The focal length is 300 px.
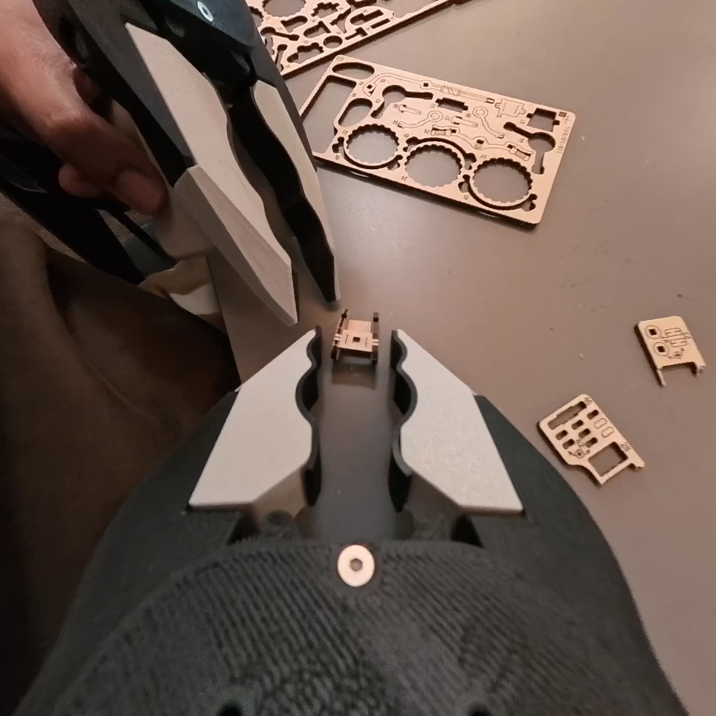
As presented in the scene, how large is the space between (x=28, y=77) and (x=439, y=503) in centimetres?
19.9

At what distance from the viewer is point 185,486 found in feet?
0.217

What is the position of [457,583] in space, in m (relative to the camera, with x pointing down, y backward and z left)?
(0.036, -0.048, -0.016)

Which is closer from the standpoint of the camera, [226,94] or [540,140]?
[226,94]

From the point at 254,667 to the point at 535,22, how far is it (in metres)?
0.362

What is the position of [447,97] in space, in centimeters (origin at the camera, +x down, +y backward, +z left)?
(-17.2, -19.8, -5.9)

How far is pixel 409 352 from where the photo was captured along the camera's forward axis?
0.372ft

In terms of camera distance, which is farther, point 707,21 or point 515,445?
point 707,21

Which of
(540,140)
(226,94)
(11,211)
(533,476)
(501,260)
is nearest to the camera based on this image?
(533,476)

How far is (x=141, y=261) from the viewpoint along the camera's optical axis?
0.849 m

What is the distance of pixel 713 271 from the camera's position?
0.159m

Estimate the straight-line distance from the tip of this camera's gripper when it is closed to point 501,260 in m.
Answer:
0.090

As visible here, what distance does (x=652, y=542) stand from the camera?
12.7 cm

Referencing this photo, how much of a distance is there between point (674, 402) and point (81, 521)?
25.6 centimetres

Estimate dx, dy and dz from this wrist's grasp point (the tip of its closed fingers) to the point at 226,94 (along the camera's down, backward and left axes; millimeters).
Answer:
(-106, 15, 60)

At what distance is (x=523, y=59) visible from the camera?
207 mm

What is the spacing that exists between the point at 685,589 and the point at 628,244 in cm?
16.4

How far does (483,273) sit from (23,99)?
0.207 metres

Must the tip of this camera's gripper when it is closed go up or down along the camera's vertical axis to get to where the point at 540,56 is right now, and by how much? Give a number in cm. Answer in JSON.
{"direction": "up", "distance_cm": 19.3}

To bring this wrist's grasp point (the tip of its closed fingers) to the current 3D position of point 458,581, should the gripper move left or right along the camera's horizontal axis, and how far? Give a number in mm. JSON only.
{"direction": "right", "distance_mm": 16}

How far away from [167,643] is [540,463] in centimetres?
7.8

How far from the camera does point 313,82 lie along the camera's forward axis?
0.690 ft

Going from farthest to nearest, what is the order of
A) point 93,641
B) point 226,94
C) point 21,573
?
point 226,94 → point 21,573 → point 93,641

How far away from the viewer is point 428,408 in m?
0.087

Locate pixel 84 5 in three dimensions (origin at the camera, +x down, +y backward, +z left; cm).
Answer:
(-9.4, -8.0, 7.3)

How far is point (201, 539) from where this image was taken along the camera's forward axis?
0.057m

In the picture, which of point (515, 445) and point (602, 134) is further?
point (602, 134)
